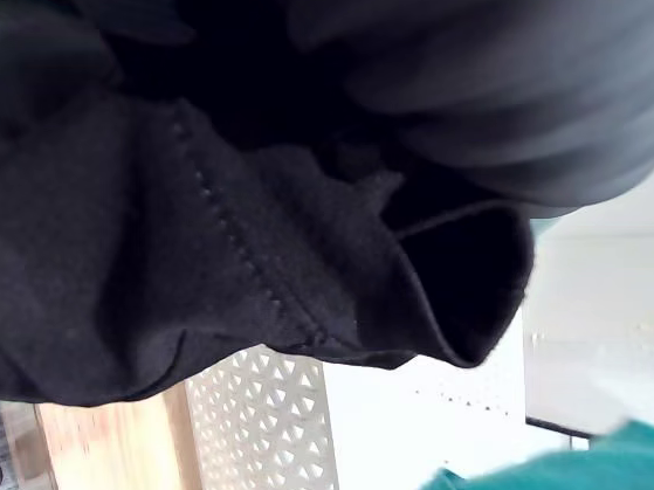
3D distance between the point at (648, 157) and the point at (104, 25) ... 4 inches
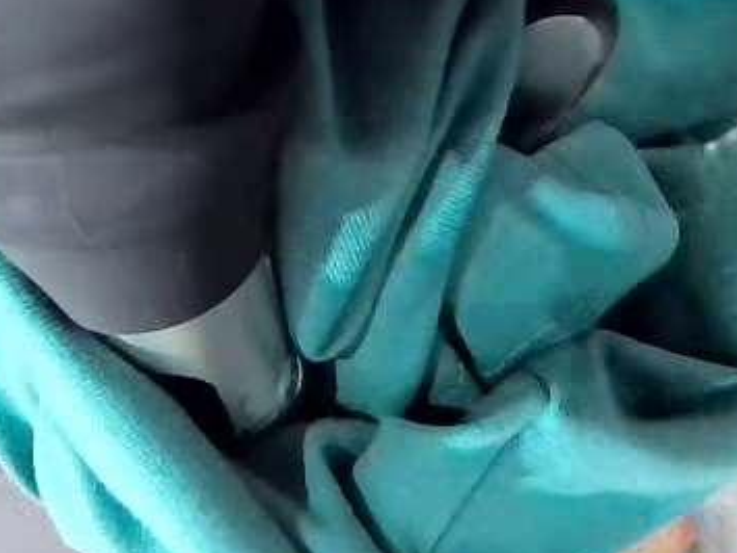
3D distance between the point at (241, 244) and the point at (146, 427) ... 1 inch
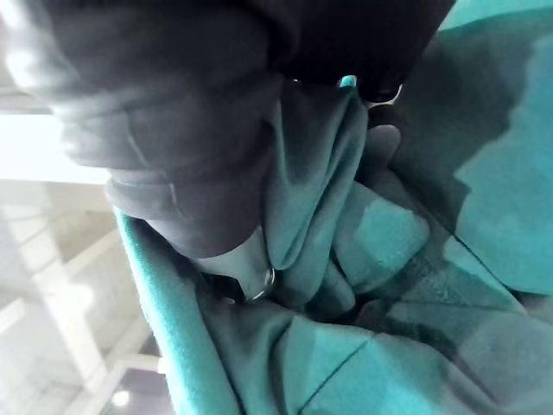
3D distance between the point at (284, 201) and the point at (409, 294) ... 2 inches
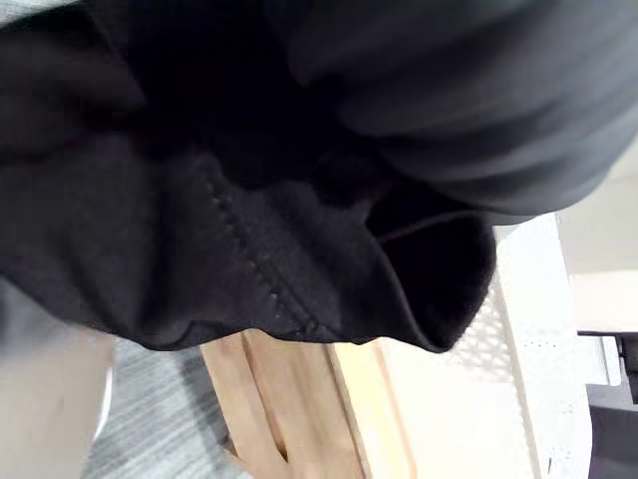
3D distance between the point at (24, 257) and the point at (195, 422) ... 26 inches
